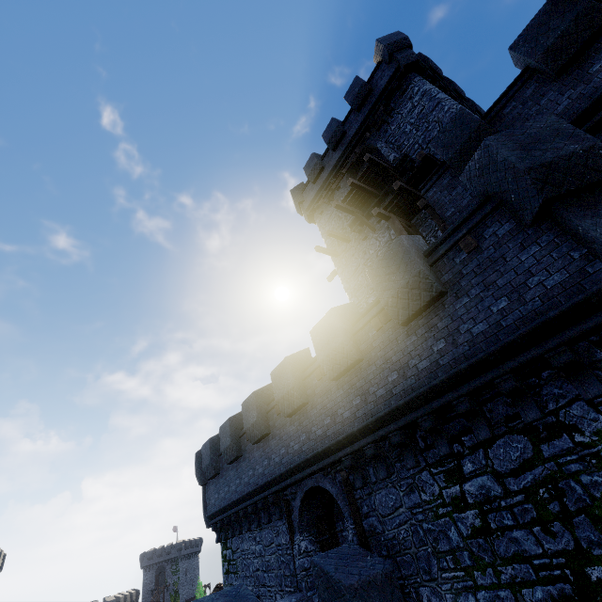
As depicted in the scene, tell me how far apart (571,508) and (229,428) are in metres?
12.7

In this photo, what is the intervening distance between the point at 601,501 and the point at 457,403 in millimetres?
2351

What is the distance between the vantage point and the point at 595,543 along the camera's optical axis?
4.62 meters

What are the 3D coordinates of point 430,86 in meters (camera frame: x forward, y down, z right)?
(14.73, -10.52, 6.33)

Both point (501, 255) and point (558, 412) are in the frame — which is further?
point (501, 255)

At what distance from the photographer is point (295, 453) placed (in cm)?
1058

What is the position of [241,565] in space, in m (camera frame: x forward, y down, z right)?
(13.52, 11.89, -2.68)

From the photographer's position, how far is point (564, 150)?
17.1 ft

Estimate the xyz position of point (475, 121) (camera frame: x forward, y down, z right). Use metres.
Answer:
(9.25, -5.51, 5.36)

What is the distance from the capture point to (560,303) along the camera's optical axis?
16.6ft

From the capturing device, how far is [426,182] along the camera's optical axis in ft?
36.4

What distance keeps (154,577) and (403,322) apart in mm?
102368

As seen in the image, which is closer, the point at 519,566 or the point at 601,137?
the point at 519,566

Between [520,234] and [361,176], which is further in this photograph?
[361,176]

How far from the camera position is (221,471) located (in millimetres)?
15758

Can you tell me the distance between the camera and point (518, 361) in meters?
5.47

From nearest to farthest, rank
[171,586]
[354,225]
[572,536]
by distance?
[572,536] < [354,225] < [171,586]

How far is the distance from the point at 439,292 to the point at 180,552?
99318mm

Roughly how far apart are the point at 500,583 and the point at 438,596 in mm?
1570

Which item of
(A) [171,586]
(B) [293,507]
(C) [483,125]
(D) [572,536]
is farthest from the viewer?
(A) [171,586]

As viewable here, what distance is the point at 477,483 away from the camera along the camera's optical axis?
6.10 metres

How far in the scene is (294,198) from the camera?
2241 centimetres

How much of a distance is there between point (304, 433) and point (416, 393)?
192 inches
